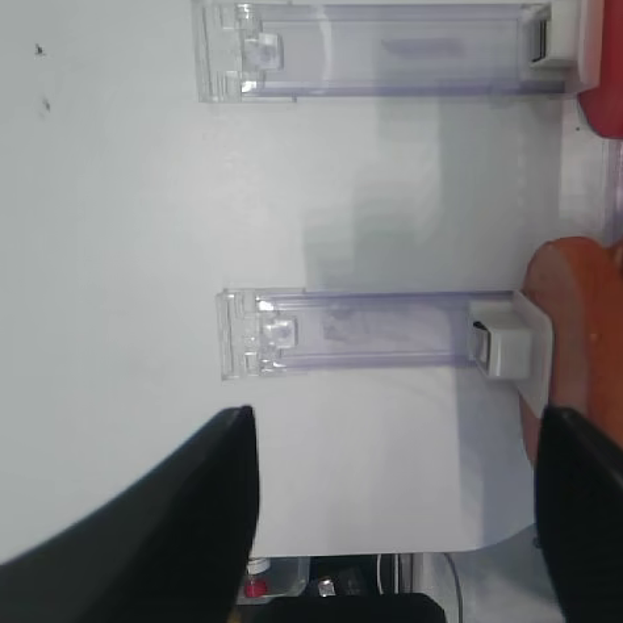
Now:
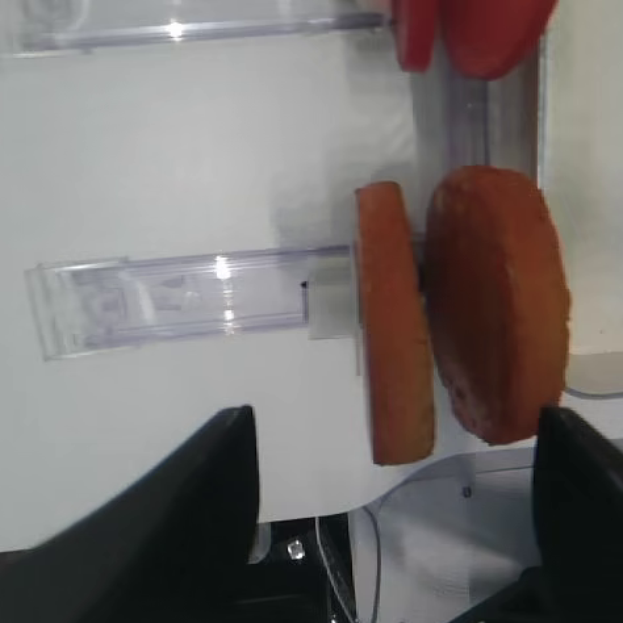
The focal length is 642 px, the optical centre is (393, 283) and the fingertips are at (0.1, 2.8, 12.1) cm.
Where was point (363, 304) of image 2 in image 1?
[583, 349]
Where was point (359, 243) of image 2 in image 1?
[579, 293]
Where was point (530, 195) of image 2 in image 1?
out of view
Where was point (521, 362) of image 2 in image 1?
out of view
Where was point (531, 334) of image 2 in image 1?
out of view
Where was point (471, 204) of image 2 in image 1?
out of view
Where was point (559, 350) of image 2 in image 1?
out of view
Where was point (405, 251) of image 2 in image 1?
out of view
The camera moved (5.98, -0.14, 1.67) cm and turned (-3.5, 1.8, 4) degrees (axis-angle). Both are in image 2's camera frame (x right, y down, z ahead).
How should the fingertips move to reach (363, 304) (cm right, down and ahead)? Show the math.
Same point in image 1: (583, 349)
Lens distortion: small
Corrected for the turn = (583, 349) rotated by (3.5, -1.8, -4) degrees = (563, 297)
Disparity in x = 563 - 363 = 200 px
Pixels from centre = 563 - 393 = 170 px
Depth = (focal length × move right - pixels from centre × move ahead) / disparity = (642 × 5.98 - 170 × 1.67) / 200 = (3839.16 - 283.9) / 200 = 3555.26 / 200 = 17.8 cm
Right of the camera = (x - centre x) × depth / focal length = (363 - 393) × 17.8 / 642 = -0.8 cm
Down from the camera = (y - centre y) × depth / focal length = (304 - 283) × 17.8 / 642 = 0.6 cm
From the fingertips = (right, down, depth) - fingertips = (-0.8, 0.6, 17.8) - (0.1, 2.8, 12.1) = (-0.9, -2.2, 5.7) cm
Is that point where the fingertips would close? no
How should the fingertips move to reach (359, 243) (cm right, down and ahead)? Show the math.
Same point in image 1: (579, 293)
Lens distortion: small
Corrected for the turn = (579, 293) rotated by (3.5, -1.8, -4) degrees = (556, 242)
Disparity in x = 556 - 359 = 197 px
Pixels from centre = 556 - 393 = 163 px
Depth = (focal length × move right - pixels from centre × move ahead) / disparity = (642 × 5.98 - 163 × 1.67) / 197 = (3839.16 - 272.21) / 197 = 3566.95 / 197 = 18.1 cm
Right of the camera = (x - centre x) × depth / focal length = (359 - 393) × 18.1 / 642 = -1.0 cm
Down from the camera = (y - centre y) × depth / focal length = (243 - 283) × 18.1 / 642 = -1.1 cm
From the fingertips = (right, down, depth) - fingertips = (-1.0, -1.1, 18.1) - (0.1, 2.8, 12.1) = (-1.1, -3.9, 6.0) cm
Is that point where the fingertips would close? no
